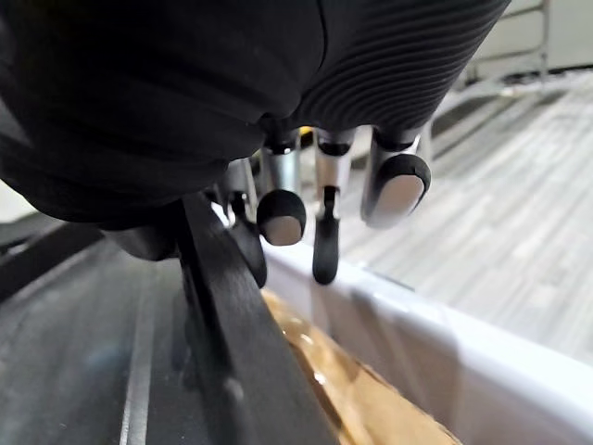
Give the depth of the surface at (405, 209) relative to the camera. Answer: 5.0 inches
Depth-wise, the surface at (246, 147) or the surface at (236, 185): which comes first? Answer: the surface at (246, 147)
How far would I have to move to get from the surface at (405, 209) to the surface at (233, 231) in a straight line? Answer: 3.0 inches
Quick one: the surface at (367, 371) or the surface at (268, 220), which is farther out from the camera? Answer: the surface at (268, 220)
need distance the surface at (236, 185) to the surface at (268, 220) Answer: 1.3 inches
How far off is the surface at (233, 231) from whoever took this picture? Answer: 4.6 inches
